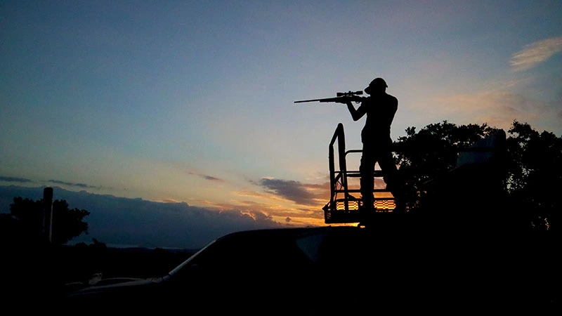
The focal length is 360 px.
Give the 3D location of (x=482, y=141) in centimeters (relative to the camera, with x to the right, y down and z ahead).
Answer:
(332, -27, 598)

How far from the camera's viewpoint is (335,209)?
6.51 metres

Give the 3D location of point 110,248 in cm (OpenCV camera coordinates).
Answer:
(-1596, 852, 3391)

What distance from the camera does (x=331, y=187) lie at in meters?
6.84

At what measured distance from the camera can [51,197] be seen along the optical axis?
22.9ft

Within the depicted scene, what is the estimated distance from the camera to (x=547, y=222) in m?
31.7

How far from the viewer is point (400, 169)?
6.38 meters

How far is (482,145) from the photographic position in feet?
19.3

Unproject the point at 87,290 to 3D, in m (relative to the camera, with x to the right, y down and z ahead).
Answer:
(-2.36, 1.61, 4.41)

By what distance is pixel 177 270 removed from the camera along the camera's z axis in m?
4.50

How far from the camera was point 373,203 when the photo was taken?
5930 mm

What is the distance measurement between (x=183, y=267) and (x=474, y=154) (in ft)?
16.2

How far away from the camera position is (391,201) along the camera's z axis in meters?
6.12

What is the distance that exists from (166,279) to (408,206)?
4.27 metres

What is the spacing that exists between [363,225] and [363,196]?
75 centimetres
